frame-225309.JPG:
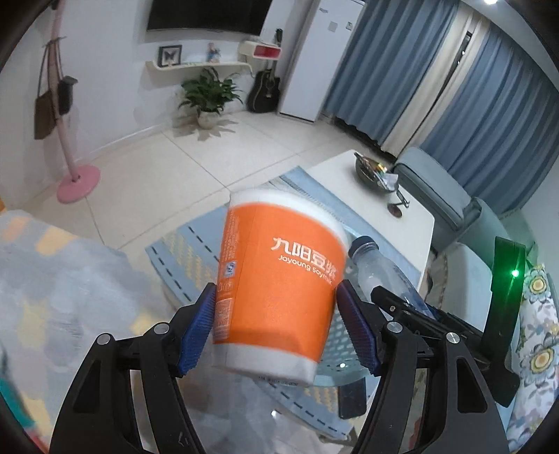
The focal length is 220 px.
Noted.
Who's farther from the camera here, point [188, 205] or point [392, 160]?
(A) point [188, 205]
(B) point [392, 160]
B
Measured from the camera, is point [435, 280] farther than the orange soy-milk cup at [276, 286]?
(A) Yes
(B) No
A
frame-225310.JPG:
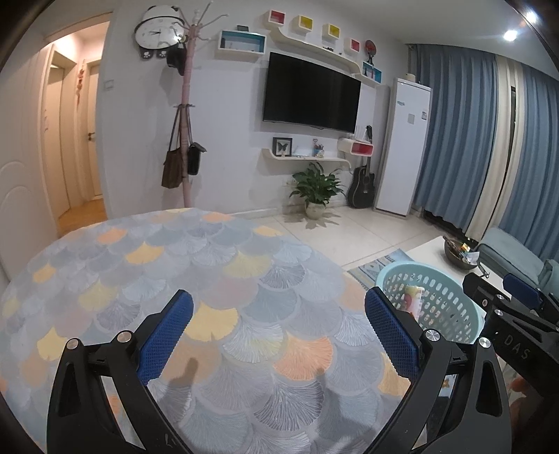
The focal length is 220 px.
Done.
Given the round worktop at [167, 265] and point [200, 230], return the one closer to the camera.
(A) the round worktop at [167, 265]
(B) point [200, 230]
A
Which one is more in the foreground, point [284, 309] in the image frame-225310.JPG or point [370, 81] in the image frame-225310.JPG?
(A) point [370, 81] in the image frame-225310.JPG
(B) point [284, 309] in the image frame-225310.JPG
B
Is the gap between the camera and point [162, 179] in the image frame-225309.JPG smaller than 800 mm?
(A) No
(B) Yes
A
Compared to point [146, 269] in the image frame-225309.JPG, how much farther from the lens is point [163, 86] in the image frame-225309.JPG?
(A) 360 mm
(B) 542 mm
A
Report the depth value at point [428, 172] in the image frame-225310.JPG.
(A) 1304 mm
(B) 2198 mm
B
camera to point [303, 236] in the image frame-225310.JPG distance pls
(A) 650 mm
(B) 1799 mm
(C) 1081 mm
B
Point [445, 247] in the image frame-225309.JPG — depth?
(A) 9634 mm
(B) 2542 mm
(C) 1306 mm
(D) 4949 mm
C
